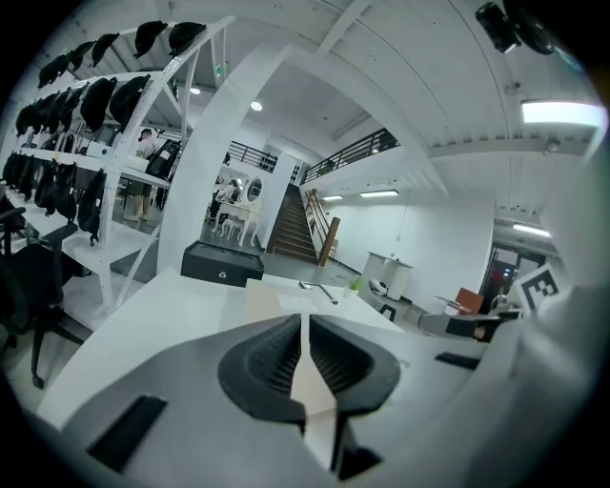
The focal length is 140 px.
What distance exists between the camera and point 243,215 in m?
2.745

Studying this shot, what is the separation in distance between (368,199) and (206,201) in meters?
4.341

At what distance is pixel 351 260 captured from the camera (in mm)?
4169

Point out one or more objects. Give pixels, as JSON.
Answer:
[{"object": "beige sheet", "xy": [310, 381]}]

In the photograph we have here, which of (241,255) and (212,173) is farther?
(212,173)

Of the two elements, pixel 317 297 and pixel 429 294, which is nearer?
pixel 317 297

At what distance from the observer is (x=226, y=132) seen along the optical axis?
77.3 centimetres

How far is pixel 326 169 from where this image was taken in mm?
5160

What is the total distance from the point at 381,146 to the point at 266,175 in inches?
178.64

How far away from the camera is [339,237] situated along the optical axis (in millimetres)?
4829

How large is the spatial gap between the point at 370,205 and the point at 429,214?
174.9cm

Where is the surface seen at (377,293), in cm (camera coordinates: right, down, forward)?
(147.7, 97.1, 262.3)

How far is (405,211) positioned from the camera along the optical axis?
306.8cm

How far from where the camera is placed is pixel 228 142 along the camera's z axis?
2.867ft

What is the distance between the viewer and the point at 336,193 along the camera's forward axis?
16.474 ft

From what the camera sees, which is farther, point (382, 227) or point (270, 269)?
point (382, 227)

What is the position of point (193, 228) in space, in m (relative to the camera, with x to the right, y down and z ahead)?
(-0.784, -0.118, 0.875)

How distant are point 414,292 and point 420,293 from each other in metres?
0.143
